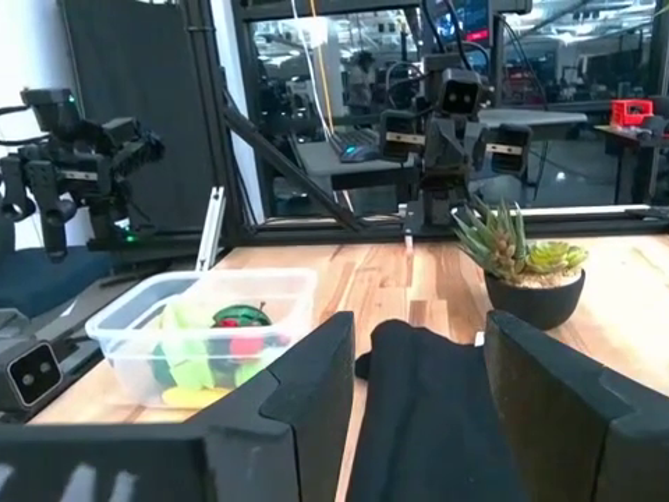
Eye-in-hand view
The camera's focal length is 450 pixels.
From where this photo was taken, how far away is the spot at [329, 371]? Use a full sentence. The distance between the lens and the spot at [329, 371] is 7.6 cm.
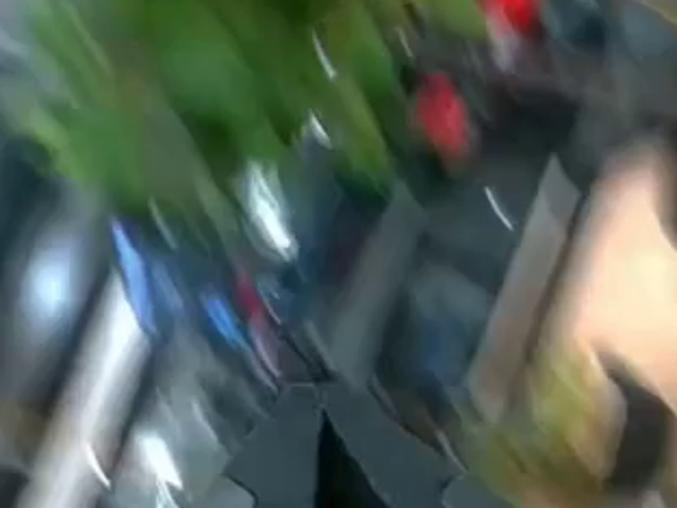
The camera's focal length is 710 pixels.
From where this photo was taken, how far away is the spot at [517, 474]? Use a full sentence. The distance between the lens and the spot at [517, 474] is 46.5 cm.
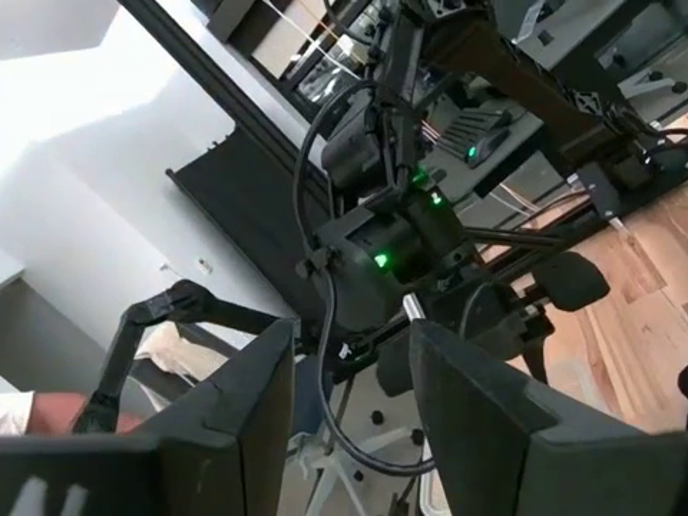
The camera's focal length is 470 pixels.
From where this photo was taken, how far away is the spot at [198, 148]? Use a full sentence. The distance between the lens and the spot at [198, 148] is 351.3 cm.
